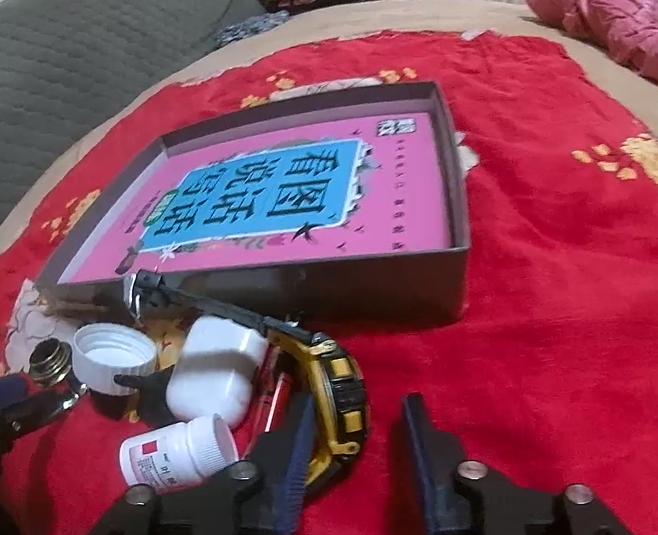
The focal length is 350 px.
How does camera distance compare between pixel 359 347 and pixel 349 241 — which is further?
pixel 349 241

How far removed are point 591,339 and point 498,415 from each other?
5.5 centimetres

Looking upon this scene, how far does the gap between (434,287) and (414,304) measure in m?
0.013

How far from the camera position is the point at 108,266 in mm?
244

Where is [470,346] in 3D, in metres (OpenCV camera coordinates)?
(0.058, 0.032, 0.136)

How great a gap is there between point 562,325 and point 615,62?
28.32 inches

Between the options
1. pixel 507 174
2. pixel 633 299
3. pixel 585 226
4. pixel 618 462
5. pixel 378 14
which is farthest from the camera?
pixel 378 14

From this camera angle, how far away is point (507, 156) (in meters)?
0.219

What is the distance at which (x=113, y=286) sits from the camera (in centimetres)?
17.9

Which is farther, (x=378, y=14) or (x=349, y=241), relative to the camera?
(x=378, y=14)

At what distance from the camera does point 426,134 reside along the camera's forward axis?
0.262 m

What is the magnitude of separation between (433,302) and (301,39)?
88.5cm

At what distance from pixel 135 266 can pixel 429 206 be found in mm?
203

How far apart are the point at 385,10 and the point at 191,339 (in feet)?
4.424

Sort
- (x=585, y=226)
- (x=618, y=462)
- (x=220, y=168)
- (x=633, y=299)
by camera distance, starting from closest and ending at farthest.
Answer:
(x=618, y=462), (x=633, y=299), (x=585, y=226), (x=220, y=168)

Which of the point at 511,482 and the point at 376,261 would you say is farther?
the point at 376,261

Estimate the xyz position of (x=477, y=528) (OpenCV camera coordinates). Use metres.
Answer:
(0.029, 0.052, 0.053)

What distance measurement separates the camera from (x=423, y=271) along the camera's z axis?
134 millimetres

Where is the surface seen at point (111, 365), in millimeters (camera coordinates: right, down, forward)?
(-108, 44, 145)

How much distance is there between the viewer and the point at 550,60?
38.6 cm

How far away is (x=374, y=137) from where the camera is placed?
0.276 metres

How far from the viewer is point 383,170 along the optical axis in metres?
0.235

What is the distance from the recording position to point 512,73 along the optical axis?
351mm
